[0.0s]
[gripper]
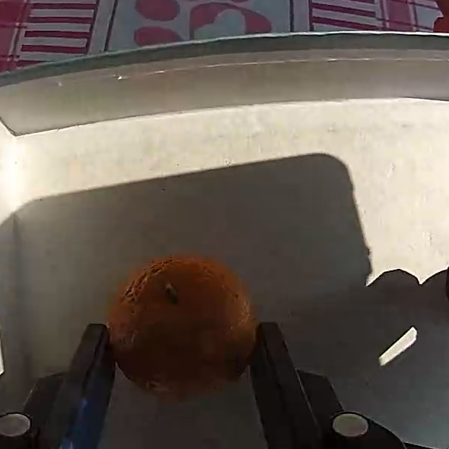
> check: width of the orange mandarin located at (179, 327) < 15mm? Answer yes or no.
no
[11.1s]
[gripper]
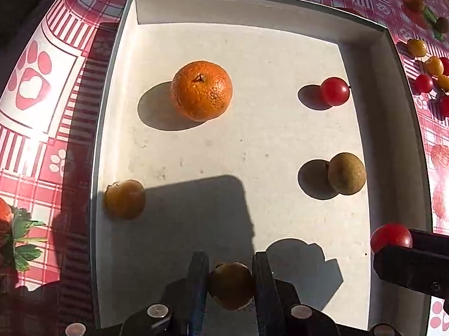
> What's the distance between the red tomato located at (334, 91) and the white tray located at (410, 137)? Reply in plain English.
Close to 68mm.
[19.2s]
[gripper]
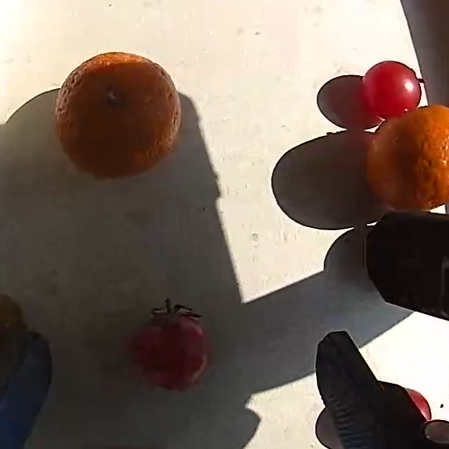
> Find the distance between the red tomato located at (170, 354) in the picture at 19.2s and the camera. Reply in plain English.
That's 134mm.
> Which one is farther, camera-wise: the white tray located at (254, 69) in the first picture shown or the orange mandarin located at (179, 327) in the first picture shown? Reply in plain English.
Looks like the white tray.
